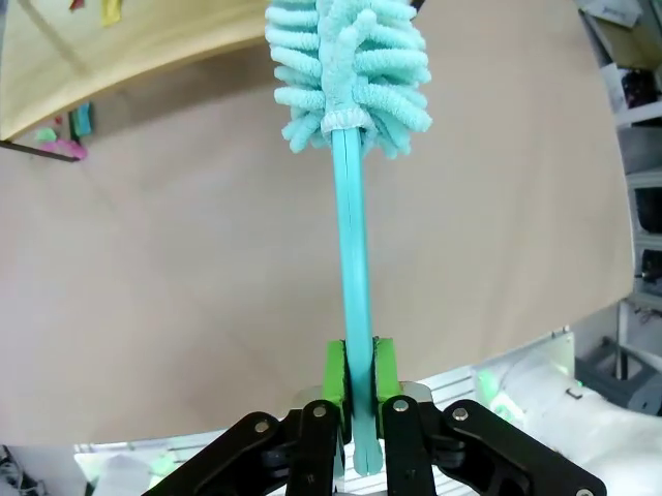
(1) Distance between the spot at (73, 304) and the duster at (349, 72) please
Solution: ~49 centimeters
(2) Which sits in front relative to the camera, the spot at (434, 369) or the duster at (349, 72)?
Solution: the duster at (349, 72)
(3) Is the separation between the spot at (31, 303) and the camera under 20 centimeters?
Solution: no
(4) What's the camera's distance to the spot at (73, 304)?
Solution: ~42 centimeters
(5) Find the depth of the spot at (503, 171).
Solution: ~46 centimeters
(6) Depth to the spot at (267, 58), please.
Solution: ~42 centimeters
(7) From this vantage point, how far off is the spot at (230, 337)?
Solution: ~45 centimeters
